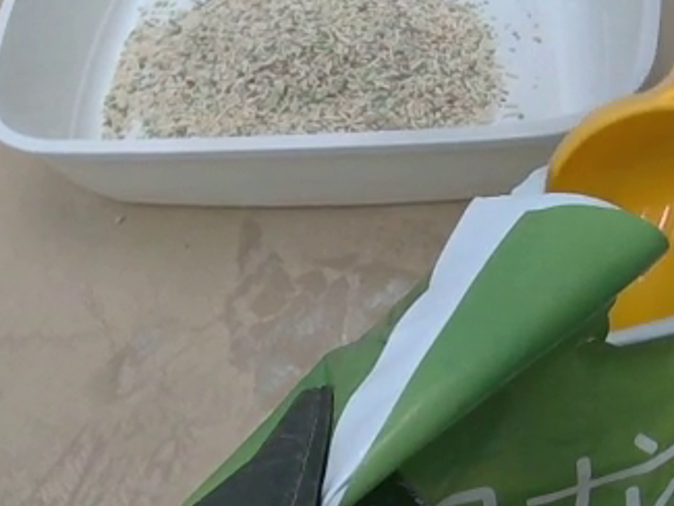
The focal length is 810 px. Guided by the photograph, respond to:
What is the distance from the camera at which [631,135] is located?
0.187 metres

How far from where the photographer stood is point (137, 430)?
0.408 meters

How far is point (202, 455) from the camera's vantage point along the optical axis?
1.293 ft

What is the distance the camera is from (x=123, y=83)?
21.07 inches

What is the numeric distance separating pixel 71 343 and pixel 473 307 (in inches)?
14.77

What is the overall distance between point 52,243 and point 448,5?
284mm

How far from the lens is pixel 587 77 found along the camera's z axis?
0.460m

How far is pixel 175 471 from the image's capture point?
392 millimetres

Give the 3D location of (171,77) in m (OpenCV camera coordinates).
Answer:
(-0.106, -0.112, 0.527)

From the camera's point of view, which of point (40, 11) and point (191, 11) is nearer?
point (40, 11)

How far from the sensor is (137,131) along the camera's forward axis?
1.678 ft

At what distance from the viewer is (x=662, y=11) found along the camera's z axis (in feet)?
1.598

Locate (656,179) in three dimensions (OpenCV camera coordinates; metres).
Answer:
(0.078, -0.018, 0.194)

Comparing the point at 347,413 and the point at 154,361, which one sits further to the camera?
the point at 154,361

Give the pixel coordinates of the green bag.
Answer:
[575, 442]

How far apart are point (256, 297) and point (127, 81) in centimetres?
19.1

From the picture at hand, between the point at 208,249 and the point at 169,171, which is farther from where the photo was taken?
the point at 208,249

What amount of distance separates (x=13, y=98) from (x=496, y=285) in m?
0.414
